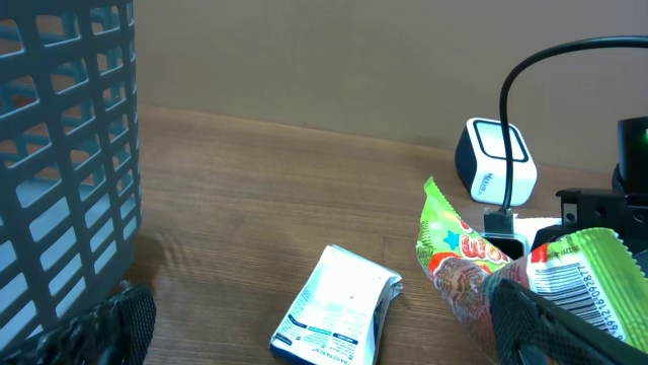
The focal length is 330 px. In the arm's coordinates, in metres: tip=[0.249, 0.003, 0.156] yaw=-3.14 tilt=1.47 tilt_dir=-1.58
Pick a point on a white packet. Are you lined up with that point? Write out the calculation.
White packet: pixel (327, 334)
Where the gripper would land if lowered vertically: below the image
Offset right in the image ≈ 0.023 m
Offset up in the image ≈ 0.087 m
Image right, in the arm's axes = (cos(yaw), sin(yaw)) = (cos(-3.14), sin(-3.14)) = (-1.000, -0.002)
Image up, in the arm's axes = (-sin(yaw), cos(yaw)) = (0.002, -1.000)
Move = offset right * image right + offset up * image up = 0.023 * (-1.000, -0.002) + 0.087 * (0.002, -1.000) = (-0.023, -0.087) m
Goal = tip + move = (0.249, 0.003) + (-0.023, -0.087) = (0.226, -0.084) m
Distance to move = sqrt((-0.023)^2 + (-0.087)^2) = 0.090 m
Lined up (within 0.02 m)? 0.090 >= 0.02, so no
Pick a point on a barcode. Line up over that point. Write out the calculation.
Barcode: pixel (568, 285)
Where the gripper would land if lowered vertically: below the image
Offset right in the image ≈ 0.085 m
Offset up in the image ≈ 0.014 m
Image right, in the arm's axes = (cos(yaw), sin(yaw)) = (cos(-3.14), sin(-3.14)) = (-1.000, -0.002)
Image up, in the arm's axes = (-sin(yaw), cos(yaw)) = (0.002, -1.000)
Move = offset right * image right + offset up * image up = 0.085 * (-1.000, -0.002) + 0.014 * (0.002, -1.000) = (-0.085, -0.014) m
Goal = tip + move = (0.249, 0.003) + (-0.085, -0.014) = (0.164, -0.011) m
Distance to move = sqrt((-0.085)^2 + (-0.014)^2) = 0.086 m
Lined up before the move (within 0.02 m)? 0.086 >= 0.02, so no
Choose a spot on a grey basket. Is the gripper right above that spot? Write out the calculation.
Grey basket: pixel (71, 191)
Where the gripper would land if lowered vertically: below the image
Offset right in the image ≈ -0.142 m
Offset up in the image ≈ 0.093 m
Image right, in the arm's axes = (cos(yaw), sin(yaw)) = (cos(-3.14), sin(-3.14)) = (-1.000, -0.002)
Image up, in the arm's axes = (-sin(yaw), cos(yaw)) = (0.002, -1.000)
Move = offset right * image right + offset up * image up = -0.142 * (-1.000, -0.002) + 0.093 * (0.002, -1.000) = (0.142, -0.093) m
Goal = tip + move = (0.249, 0.003) + (0.142, -0.093) = (0.391, -0.090) m
Distance to move = sqrt(0.142^2 + (-0.093)^2) = 0.170 m
Lined up (within 0.02 m)? 0.170 >= 0.02, so no
